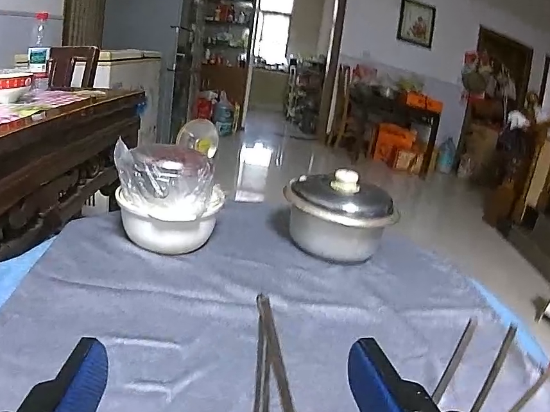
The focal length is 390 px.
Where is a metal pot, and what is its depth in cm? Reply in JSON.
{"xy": [341, 215], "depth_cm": 63.1}
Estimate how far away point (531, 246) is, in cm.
227.3
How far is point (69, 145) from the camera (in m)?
0.698
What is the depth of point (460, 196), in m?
3.523
